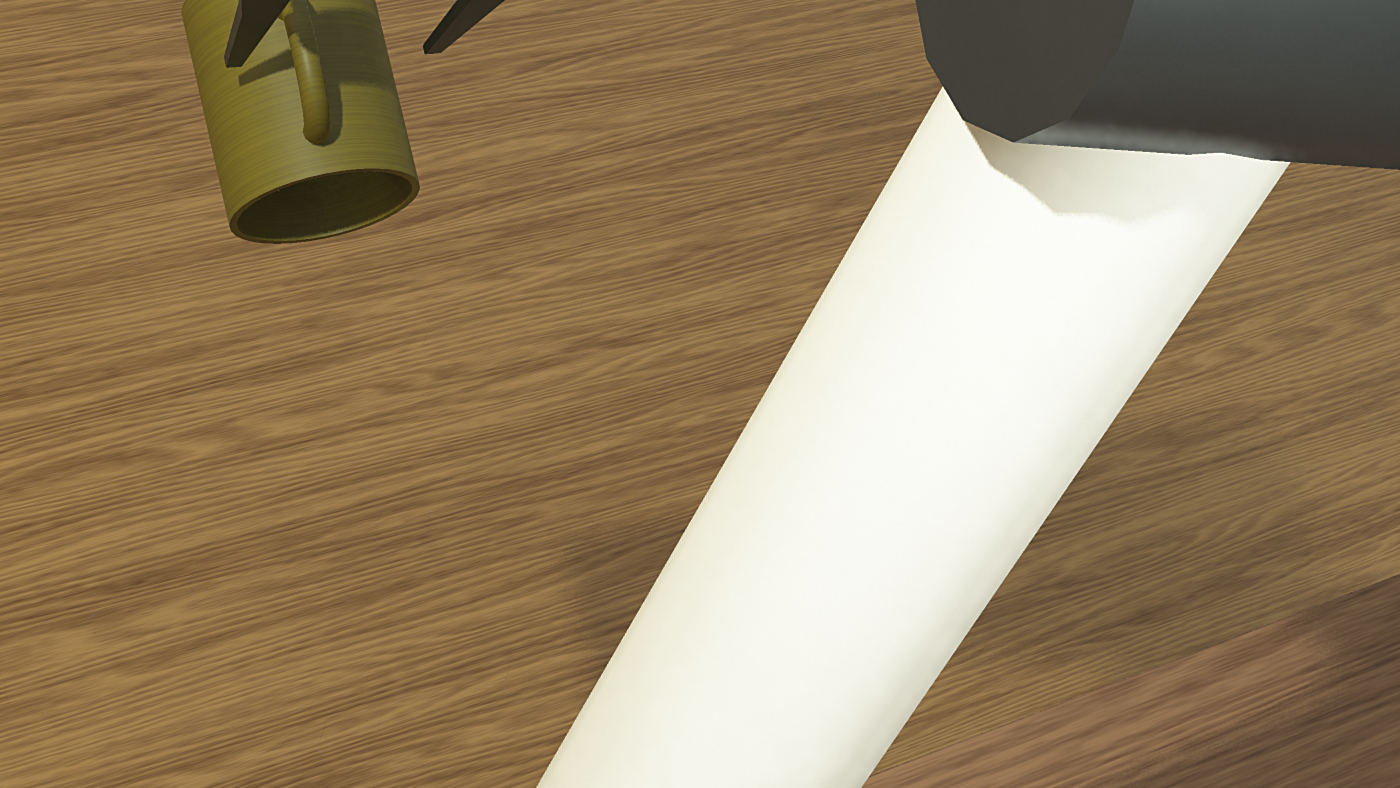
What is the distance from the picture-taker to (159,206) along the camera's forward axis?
296.7 cm

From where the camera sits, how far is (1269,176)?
871mm

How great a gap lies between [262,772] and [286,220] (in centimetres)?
113.4

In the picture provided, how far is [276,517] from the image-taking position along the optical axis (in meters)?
2.719

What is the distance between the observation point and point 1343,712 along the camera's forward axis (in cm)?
160.1

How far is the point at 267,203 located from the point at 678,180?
5.980 ft

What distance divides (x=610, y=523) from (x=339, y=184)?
1.414 m

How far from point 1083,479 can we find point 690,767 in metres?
2.091

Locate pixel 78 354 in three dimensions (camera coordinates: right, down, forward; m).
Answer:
(-0.475, -0.030, 2.790)

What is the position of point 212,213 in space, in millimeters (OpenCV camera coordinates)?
(-398, -147, 2983)

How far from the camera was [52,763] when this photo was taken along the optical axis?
2.452m

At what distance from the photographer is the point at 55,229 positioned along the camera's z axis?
2.900 m

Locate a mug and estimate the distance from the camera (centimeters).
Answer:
[303,120], 137.2 centimeters

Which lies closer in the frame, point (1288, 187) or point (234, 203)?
point (234, 203)

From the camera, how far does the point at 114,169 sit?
2.986 metres

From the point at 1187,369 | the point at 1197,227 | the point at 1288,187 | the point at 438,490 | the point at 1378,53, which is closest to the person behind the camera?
the point at 1378,53

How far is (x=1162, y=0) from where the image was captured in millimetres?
787

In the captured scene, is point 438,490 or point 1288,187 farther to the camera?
point 1288,187
